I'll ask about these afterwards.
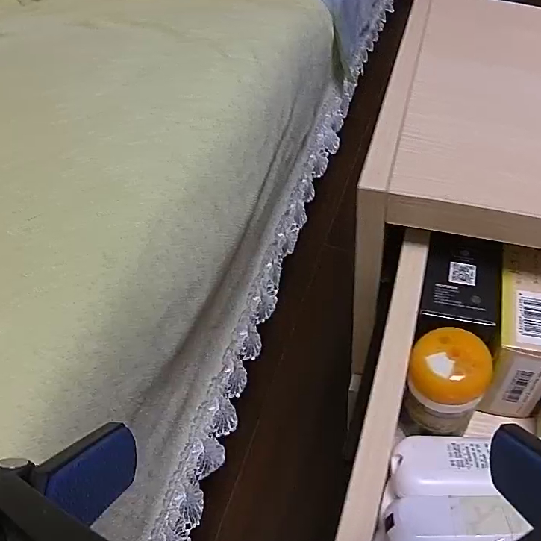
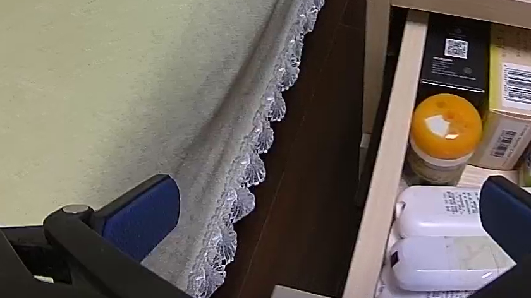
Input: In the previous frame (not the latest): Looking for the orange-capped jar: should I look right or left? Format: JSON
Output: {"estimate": "right"}
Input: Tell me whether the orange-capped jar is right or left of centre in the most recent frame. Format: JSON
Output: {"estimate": "right"}
